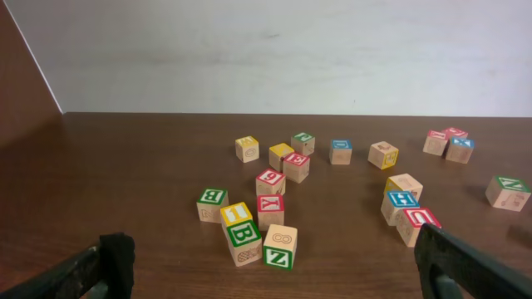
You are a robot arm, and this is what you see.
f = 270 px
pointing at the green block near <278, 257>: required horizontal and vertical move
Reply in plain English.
Adjust 1.2 centimeters to the right and 14.1 centimeters down.
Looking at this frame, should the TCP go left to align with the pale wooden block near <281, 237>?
nope
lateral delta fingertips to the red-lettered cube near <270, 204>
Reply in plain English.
Something like 0.5 centimeters to the right.
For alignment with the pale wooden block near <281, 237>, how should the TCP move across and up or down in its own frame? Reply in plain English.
The in-plane displacement from the gripper axis to the pale wooden block near <281, 237> amounts to 1.6 centimeters to the right and 12.7 centimeters down.
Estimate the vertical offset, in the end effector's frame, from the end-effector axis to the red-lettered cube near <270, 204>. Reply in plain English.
The up/down offset of the red-lettered cube near <270, 204> from the tool axis, in the gripper's own frame, is 12.4 centimeters down.
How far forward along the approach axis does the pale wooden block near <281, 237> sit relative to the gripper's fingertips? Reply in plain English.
Roughly 13.6 centimeters ahead of the tips.
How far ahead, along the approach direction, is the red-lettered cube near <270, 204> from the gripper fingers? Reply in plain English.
About 18.4 centimeters.
